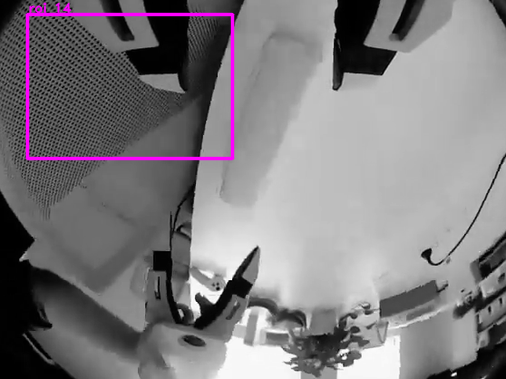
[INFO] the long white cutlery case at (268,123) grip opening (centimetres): 5.9
